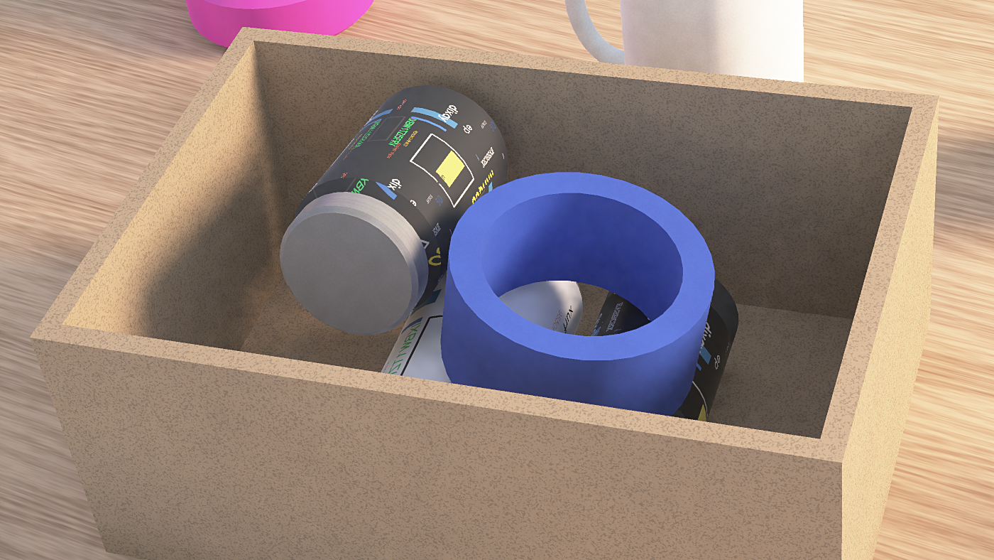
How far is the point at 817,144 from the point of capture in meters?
0.826

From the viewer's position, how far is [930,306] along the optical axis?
876 millimetres

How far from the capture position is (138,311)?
814 mm

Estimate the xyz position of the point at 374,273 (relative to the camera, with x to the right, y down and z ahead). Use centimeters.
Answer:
(-4.7, -0.3, 78.1)

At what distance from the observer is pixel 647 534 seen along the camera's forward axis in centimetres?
71.9

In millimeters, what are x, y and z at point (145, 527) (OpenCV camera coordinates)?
(-139, 98, 813)

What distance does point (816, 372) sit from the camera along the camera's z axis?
861mm

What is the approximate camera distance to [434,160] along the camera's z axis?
0.808 meters

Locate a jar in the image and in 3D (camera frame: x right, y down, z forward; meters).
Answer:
(391,210), at (-0.040, -0.027, 0.778)

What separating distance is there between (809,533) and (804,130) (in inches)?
7.73

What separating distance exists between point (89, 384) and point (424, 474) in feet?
0.433

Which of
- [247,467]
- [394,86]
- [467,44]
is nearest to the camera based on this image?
[247,467]

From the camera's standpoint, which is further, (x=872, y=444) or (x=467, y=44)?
(x=467, y=44)

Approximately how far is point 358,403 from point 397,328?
0.191m

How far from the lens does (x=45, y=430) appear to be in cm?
89.1

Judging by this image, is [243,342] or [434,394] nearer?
[434,394]

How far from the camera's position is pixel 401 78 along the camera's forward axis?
0.872 m

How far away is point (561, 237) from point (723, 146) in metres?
0.084
